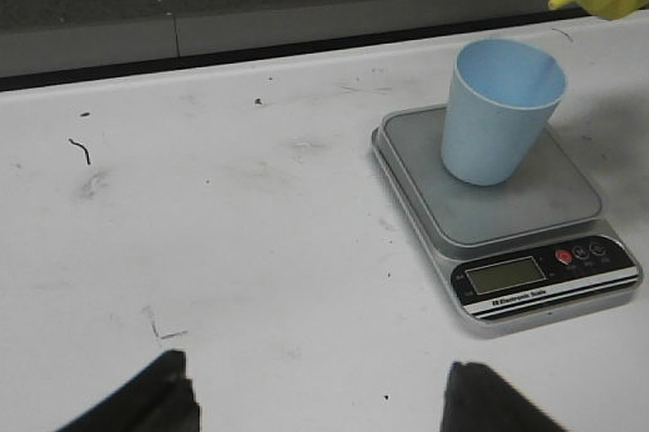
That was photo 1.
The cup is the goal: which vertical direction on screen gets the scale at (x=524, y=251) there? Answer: up
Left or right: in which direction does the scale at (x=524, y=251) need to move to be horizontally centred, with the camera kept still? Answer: left
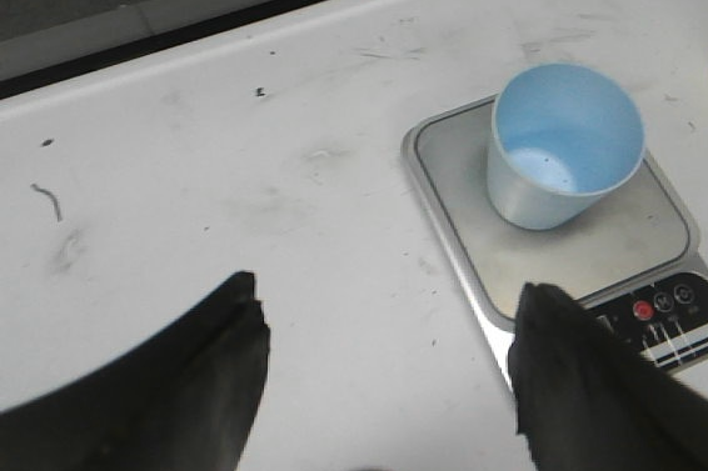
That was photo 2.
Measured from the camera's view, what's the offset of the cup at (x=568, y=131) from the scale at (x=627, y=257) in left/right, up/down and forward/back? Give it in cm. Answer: left by 4 cm, up by 7 cm, back by 1 cm
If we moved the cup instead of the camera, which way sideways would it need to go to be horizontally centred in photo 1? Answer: left
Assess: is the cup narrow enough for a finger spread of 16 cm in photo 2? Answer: yep
